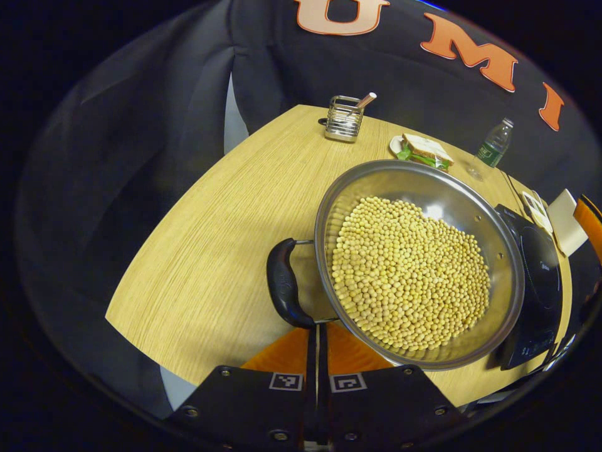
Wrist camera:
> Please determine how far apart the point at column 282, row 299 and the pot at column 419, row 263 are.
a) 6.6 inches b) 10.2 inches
a) 6.6 inches
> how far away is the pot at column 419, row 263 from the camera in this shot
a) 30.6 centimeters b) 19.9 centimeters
b) 19.9 centimeters
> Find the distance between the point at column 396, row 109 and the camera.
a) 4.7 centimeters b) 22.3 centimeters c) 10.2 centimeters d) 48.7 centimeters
d) 48.7 centimeters
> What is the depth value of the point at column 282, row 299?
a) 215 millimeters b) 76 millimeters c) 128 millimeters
c) 128 millimeters
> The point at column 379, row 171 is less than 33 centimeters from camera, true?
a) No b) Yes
b) Yes
